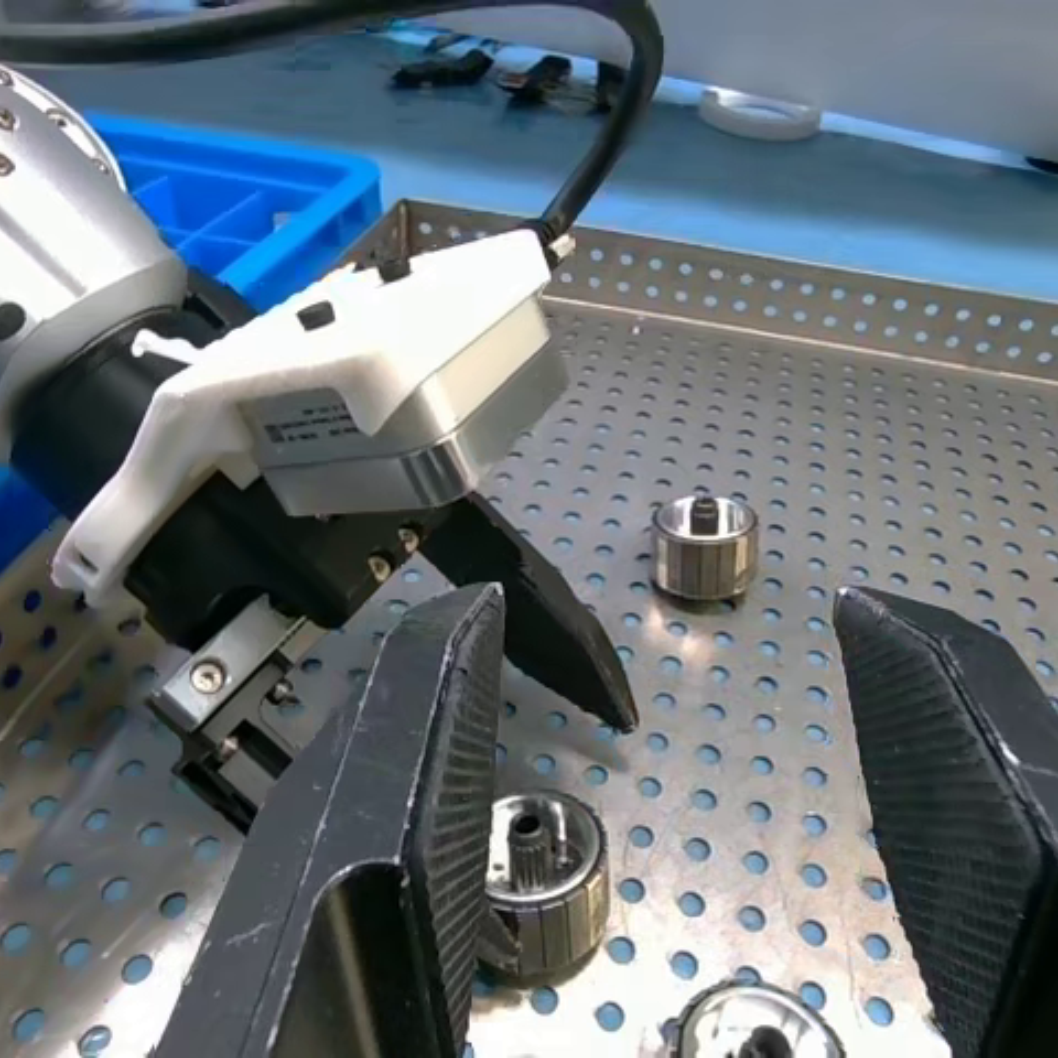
The width of the small ridged silvery metal roller at <702, 534> is 34 mm.
